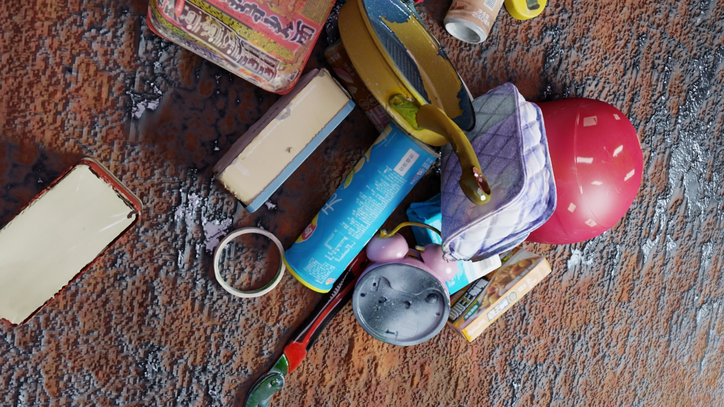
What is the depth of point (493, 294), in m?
0.701
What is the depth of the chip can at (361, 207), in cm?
60.3
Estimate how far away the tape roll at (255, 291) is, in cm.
62.7
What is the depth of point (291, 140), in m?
0.550
